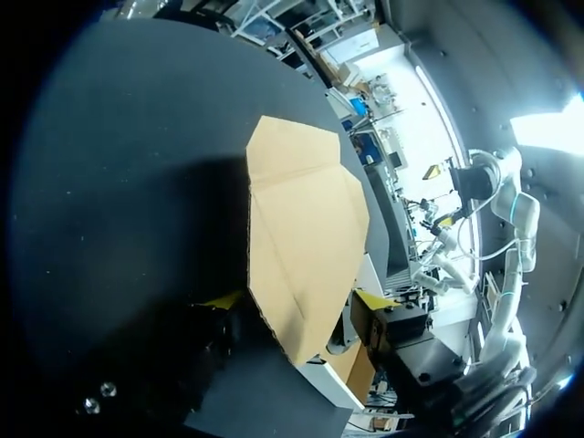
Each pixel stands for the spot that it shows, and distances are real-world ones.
| point (401,82) → point (331,172) length | 4.985 m |
| closest between point (268,70) and point (380,151) | Point (268,70) |
| line length point (274,307) to point (361,287) | 0.263 m |
| point (361,287) depth from viewpoint | 0.321 m |
| distance from camera to point (431,115) | 3.107 m |
| depth of point (401,82) | 3.114 m |
| farther from viewpoint point (274,307) vs point (331,172) | Point (331,172) |
| point (431,115) / point (380,151) distance | 1.666 m |
